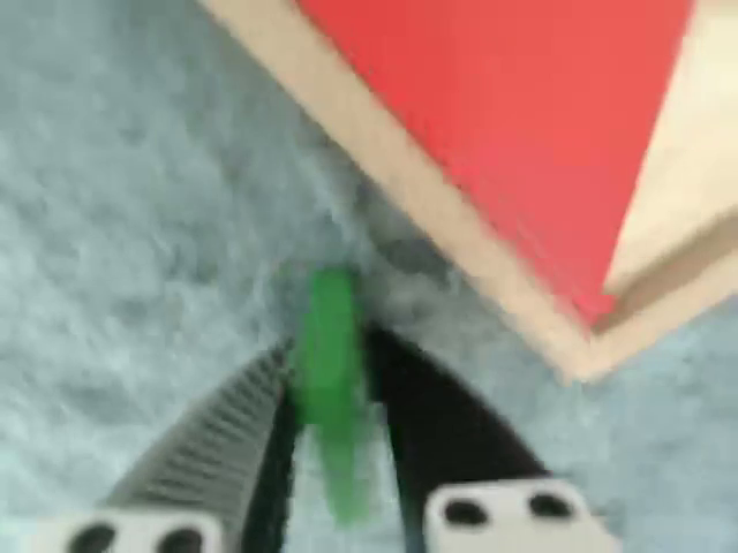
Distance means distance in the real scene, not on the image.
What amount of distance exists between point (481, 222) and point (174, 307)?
0.212 ft

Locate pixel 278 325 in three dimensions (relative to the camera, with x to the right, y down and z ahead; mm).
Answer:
(-19, 10, 113)

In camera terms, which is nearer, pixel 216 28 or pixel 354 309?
pixel 216 28

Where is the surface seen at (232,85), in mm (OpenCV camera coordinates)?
(-22, -32, 87)

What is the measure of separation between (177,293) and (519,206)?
0.070 meters

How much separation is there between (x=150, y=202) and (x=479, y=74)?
6.2cm

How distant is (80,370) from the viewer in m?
0.116

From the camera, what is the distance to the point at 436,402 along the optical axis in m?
0.098

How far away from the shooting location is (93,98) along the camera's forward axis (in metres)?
0.087

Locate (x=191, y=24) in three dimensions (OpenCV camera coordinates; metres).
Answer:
(-0.028, -0.040, 0.082)

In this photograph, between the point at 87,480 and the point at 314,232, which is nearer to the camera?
the point at 314,232

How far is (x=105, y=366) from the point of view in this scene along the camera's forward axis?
0.116 meters

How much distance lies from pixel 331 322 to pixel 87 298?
5.2 cm

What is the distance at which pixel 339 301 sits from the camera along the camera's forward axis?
10.0 cm

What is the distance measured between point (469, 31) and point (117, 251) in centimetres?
7.5

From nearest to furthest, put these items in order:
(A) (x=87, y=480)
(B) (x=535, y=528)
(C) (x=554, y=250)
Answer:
(B) (x=535, y=528), (C) (x=554, y=250), (A) (x=87, y=480)

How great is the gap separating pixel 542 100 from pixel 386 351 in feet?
0.187

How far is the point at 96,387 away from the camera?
4.67 inches

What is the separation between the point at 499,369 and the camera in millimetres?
123

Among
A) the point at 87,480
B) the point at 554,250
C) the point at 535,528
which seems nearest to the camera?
the point at 535,528

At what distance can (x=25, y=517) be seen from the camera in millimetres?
141

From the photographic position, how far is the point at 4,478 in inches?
5.23

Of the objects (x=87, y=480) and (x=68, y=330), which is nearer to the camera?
(x=68, y=330)
